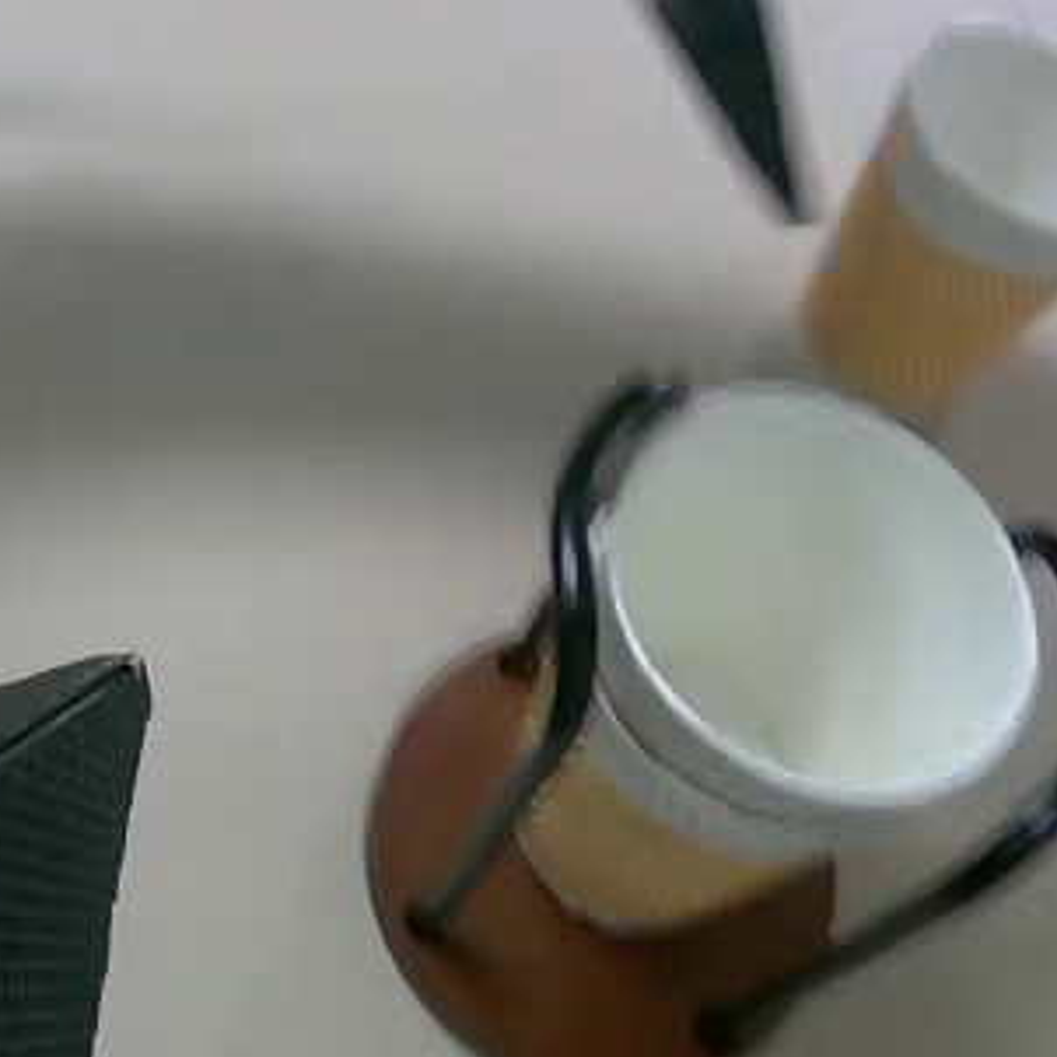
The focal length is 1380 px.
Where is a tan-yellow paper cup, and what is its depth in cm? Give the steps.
Position in the image: (1020, 166)
Opposite edges: (884, 136), (1049, 302)
Apparent size = √((1049 - 884)² + (302 - 136)²) = 234 px
Actual size ≈ 6.1 cm
Depth = focal length × actual size / apparent size = 1380 × 6.1 / 234 = 36.0 cm
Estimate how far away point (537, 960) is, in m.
0.285
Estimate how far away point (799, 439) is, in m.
0.239
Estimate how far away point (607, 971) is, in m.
0.287
